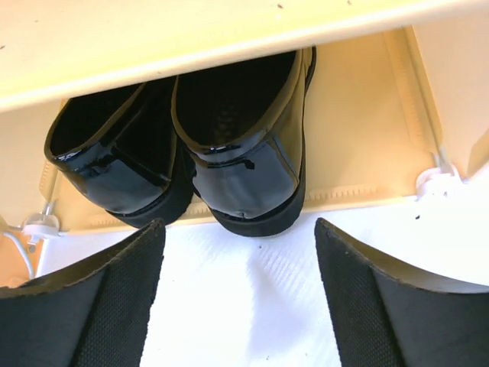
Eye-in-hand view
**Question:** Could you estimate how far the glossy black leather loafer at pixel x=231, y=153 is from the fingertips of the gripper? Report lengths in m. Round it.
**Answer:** The gap is 0.04 m.

